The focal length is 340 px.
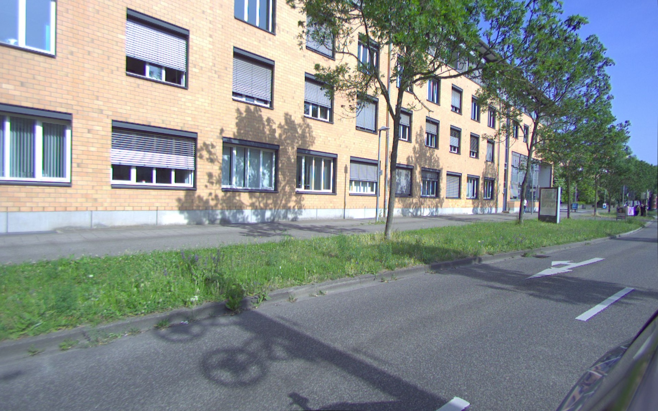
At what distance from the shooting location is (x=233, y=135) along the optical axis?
1363 cm

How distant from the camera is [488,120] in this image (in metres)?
31.5

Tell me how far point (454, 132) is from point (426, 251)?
21969 mm

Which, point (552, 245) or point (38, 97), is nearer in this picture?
point (38, 97)

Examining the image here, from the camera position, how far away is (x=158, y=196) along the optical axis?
11.7 m

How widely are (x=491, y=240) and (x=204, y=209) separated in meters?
10.0

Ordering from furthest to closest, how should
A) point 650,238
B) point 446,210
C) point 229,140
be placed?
point 446,210 > point 650,238 > point 229,140

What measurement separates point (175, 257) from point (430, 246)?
635 cm

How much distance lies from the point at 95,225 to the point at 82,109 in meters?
3.38

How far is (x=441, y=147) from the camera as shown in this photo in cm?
2542

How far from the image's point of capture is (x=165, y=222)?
39.1 feet

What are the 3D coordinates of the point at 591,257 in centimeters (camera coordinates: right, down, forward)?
(750, 152, 957)

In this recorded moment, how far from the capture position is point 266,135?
48.1 feet

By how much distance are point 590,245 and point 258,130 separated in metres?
13.4

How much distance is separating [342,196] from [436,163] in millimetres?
10312

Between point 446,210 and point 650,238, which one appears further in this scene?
point 446,210

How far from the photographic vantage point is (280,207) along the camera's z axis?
15404 mm

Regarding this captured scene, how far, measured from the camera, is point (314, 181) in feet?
57.8

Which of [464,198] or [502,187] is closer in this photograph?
[464,198]

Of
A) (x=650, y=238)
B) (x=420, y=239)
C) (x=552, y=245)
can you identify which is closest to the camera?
(x=420, y=239)

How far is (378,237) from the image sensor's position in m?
10.1

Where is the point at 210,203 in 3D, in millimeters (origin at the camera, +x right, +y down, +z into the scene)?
(-4365, 62, 13082)

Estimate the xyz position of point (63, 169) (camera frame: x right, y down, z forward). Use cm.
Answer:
(-786, -93, 1024)
